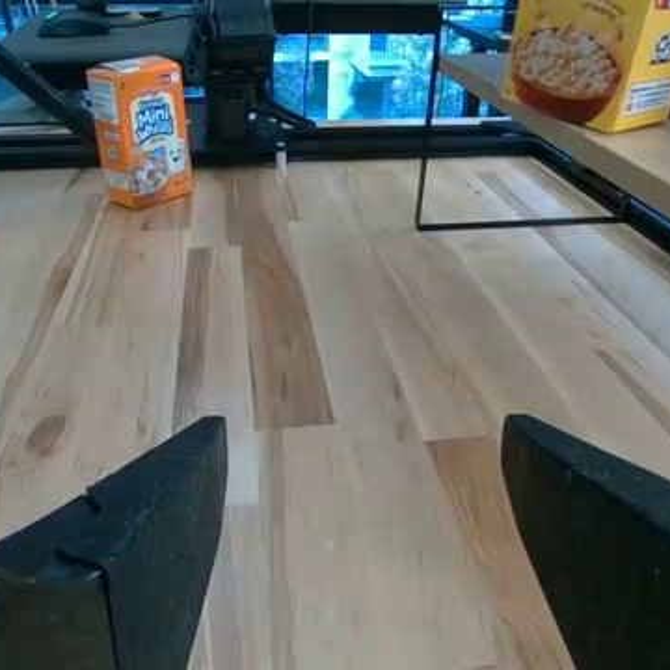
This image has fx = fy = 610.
The camera is staying still. Which way should the orange box @ (136, 86) move so it's centred from side to side in the photo?
Answer: right
With an aperture of 10 cm, is the gripper wide enough for the orange box @ (136, 86)?
Answer: yes
